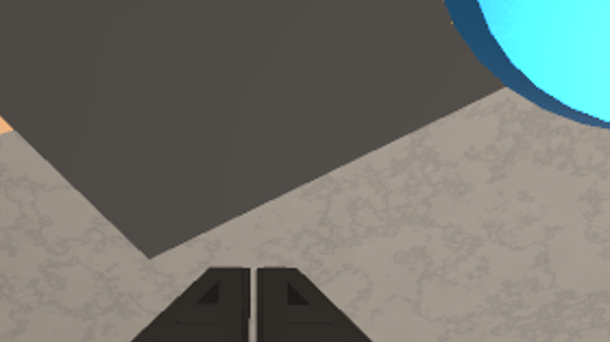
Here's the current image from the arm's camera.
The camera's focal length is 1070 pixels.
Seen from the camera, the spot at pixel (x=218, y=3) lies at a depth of 0.254 m.
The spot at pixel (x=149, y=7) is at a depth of 0.254 m.
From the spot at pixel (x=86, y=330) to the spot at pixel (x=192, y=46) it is 1.380 m.
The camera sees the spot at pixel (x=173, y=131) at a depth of 0.279 m.
